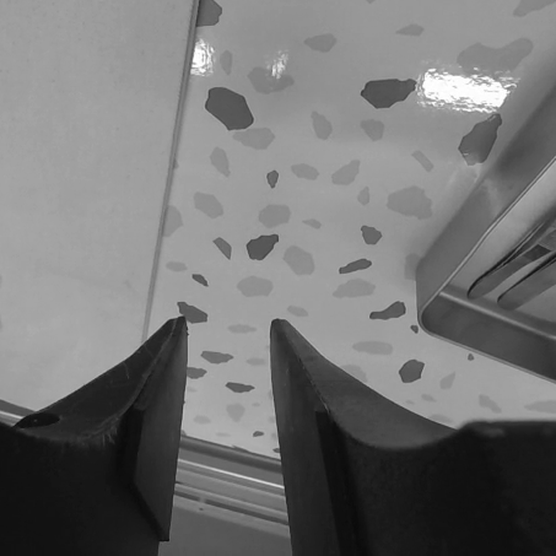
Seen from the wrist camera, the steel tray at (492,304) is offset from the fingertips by 0.124m right.
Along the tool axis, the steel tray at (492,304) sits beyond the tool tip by 0.049m.
